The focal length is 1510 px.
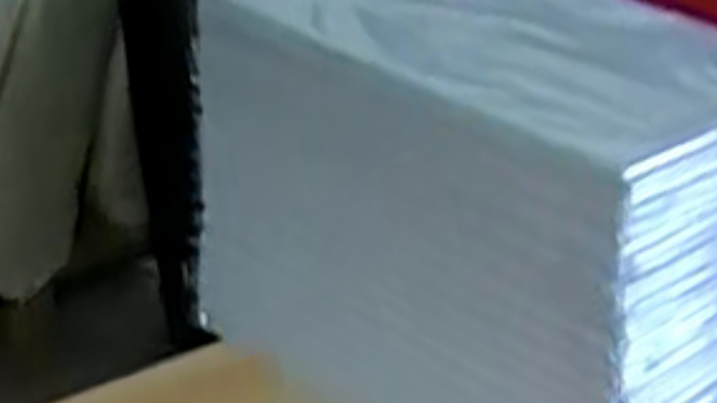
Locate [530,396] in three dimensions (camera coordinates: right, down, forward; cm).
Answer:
(8.8, 10.0, 77.2)

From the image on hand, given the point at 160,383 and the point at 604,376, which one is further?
the point at 160,383

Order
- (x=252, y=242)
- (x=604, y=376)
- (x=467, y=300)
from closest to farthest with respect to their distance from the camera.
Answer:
1. (x=604, y=376)
2. (x=467, y=300)
3. (x=252, y=242)

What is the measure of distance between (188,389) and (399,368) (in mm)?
126

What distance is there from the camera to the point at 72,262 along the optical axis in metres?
2.320

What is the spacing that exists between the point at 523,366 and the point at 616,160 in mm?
144

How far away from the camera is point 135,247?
238.0 centimetres

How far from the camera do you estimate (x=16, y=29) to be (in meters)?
1.959

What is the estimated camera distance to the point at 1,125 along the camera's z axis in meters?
1.991

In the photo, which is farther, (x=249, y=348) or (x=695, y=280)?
(x=249, y=348)

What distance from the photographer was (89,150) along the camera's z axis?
2216mm

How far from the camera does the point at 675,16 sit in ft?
2.910

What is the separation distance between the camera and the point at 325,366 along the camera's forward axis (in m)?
0.864

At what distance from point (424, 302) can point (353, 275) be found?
4.9 cm

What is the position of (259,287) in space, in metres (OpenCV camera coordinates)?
(-0.058, 0.050, 0.884)

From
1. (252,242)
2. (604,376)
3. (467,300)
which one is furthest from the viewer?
(252,242)

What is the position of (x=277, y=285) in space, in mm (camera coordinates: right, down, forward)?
(-47, 48, 871)

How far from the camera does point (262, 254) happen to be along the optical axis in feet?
2.871

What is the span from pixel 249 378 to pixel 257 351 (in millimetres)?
27

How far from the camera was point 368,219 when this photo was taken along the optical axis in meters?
0.818

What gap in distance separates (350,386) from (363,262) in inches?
2.81

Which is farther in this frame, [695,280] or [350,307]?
[350,307]

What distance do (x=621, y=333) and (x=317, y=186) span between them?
20.2 cm
